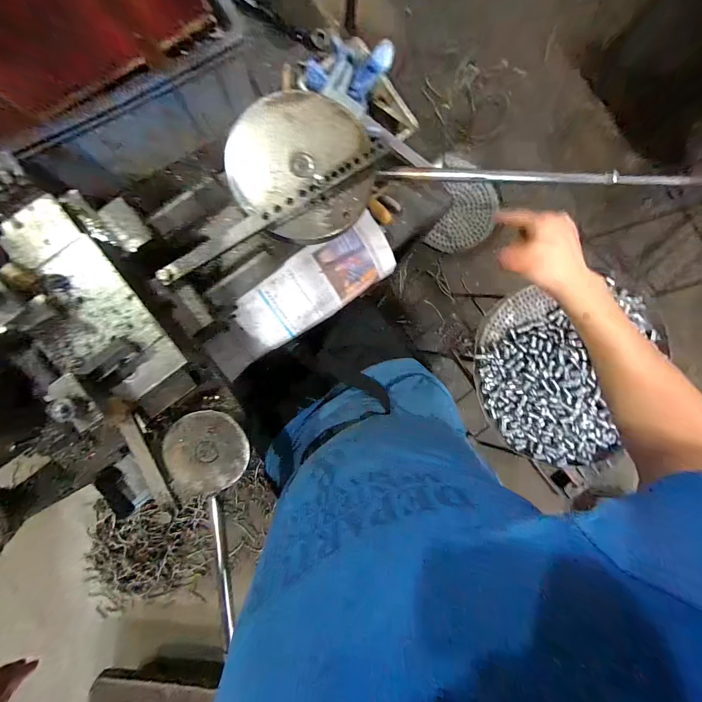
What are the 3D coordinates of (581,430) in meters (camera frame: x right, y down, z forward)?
(0.434, 0.149, 0.575)

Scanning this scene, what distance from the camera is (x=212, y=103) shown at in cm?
45.7

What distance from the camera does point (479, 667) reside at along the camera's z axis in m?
0.16

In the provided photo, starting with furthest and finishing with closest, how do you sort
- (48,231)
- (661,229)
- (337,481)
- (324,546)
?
(661,229) → (48,231) → (337,481) → (324,546)

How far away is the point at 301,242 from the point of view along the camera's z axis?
1.378 feet

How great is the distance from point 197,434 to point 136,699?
143.2 centimetres

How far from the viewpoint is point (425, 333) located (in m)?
1.30

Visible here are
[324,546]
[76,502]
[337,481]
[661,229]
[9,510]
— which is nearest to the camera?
[324,546]

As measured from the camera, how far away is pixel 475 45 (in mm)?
1276

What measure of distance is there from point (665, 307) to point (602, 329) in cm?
187.4

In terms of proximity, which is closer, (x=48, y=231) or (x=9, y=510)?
(x=48, y=231)

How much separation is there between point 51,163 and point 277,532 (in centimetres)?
57.1

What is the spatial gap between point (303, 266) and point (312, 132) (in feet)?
0.59

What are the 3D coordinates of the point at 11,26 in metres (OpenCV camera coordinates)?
(-0.353, -0.337, 0.318)

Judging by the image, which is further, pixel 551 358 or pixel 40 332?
pixel 551 358

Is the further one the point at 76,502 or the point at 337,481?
the point at 76,502

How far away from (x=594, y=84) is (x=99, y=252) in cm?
204.5

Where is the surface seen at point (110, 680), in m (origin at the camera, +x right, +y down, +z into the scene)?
(-0.818, 1.121, 1.039)

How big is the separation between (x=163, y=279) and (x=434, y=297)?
3.573ft

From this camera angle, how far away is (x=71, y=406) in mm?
279

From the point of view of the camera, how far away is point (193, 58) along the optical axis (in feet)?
1.33

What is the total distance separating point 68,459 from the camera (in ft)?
1.72

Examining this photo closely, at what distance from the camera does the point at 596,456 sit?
0.61 m
